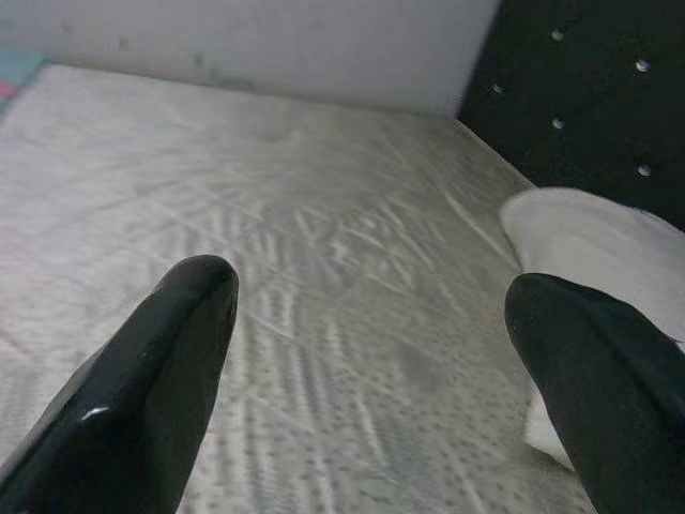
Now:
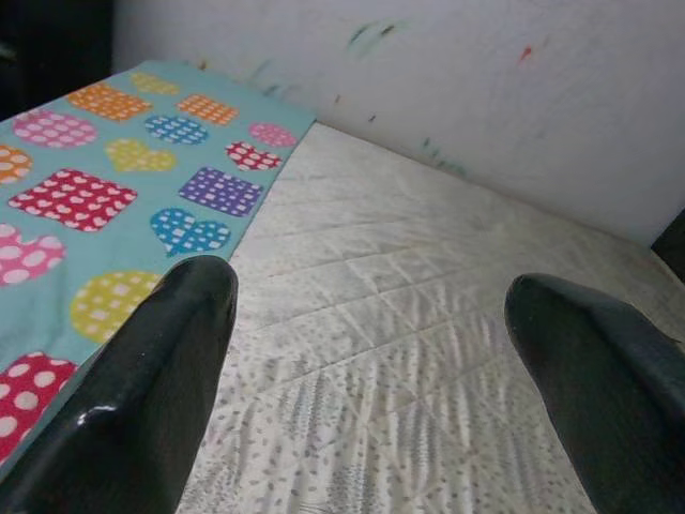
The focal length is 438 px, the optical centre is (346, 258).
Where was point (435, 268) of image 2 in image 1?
[213, 195]
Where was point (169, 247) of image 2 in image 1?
out of view
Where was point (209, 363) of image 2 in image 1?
on the gripper
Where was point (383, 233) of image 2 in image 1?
[145, 174]
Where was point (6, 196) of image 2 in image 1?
out of view
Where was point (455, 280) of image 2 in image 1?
[239, 201]
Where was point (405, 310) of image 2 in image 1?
[171, 252]
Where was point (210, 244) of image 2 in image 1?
out of view
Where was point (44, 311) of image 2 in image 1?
out of view
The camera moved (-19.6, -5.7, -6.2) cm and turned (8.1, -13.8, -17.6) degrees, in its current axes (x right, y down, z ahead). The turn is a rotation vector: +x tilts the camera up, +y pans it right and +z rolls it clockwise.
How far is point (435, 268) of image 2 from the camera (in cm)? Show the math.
In image 1: (213, 195)
Lens distortion: small
Corrected for the turn = (213, 195) rotated by (-8.1, 13.8, 17.6) degrees = (336, 238)
Parallax in x = 336 − 435 = -99 px
Pixels from centre = 336 − 346 = -10 px
Depth = (focal length × move right − pixels from centre × move ahead) / parallax = (438 × (-19.6) − (-10) × (-6.2)) / (-99) = (-8584.8 − 62) / (-99) = -8646.8 / (-99) = 87.3 cm
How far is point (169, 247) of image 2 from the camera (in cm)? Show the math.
In image 1: out of view, so can't triangulate
Depth ≈ 65.0 cm
